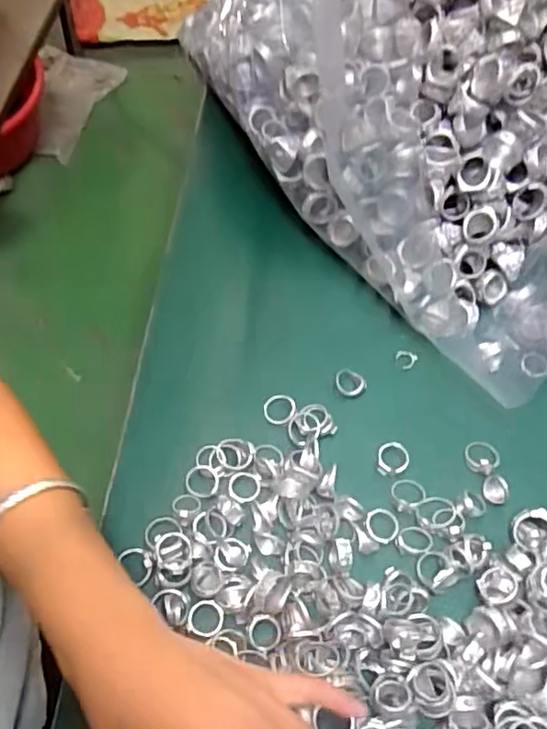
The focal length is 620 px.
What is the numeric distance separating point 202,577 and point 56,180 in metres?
1.342

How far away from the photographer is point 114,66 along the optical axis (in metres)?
1.653

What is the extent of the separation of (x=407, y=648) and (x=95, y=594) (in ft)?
0.588

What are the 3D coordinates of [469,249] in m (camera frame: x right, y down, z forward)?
(0.144, -0.083, 0.486)

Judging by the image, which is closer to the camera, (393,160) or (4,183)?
(393,160)

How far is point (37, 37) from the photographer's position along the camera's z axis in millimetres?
1450

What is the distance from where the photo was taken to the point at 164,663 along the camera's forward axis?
26.1 centimetres

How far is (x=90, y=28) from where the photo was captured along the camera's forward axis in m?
1.851

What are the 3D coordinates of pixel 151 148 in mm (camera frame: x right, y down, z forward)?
(-304, -522, 1556)

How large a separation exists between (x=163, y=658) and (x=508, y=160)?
16.21 inches

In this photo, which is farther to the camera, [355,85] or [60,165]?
[60,165]

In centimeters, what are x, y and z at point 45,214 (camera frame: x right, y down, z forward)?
(-53.3, -34.3, 144.2)

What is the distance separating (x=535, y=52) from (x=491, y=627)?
420 mm

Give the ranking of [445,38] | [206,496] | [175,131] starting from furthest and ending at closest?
[175,131]
[445,38]
[206,496]

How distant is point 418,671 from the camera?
34.4 cm

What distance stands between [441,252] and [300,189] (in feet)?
0.401

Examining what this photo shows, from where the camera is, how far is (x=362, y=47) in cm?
49.6

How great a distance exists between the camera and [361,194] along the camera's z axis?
0.499 meters

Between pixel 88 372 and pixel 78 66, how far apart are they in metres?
0.864

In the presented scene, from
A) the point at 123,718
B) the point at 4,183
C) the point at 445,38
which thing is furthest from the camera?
the point at 4,183

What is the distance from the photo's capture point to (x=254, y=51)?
495 millimetres

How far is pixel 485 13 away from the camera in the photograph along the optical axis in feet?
1.615

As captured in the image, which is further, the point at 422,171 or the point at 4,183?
the point at 4,183
